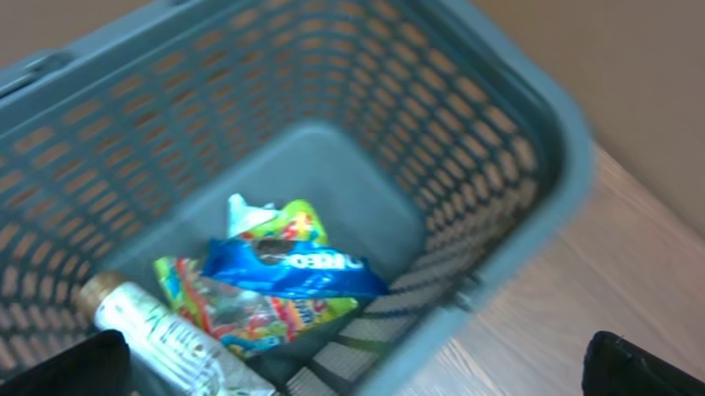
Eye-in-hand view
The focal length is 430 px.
What's the depth of the surface at <108, 166> in this frame?
[A] 371 mm
[B] 554 mm
Answer: [A]
What's the distance from my viewpoint to the surface at <478, 366>?
[A] 742 mm
[B] 1554 mm
[C] 1073 mm
[D] 512 mm
Answer: [D]
Does the surface at <8, 91> appear closer to the camera than the surface at <428, 250> in this picture?
[A] Yes
[B] No
Answer: [A]
Depth to the surface at <163, 177>, please.
[A] 959 mm
[B] 437 mm
[C] 199 mm
[D] 2103 mm
Answer: [B]
How far does the surface at <401, 277> lie from the point of view of this shot?
[A] 481 mm
[B] 3220 mm
[C] 907 mm
[D] 1709 mm
Answer: [A]
please estimate depth for the surface at <229, 157>
[A] 925 mm
[B] 496 mm
Answer: [B]
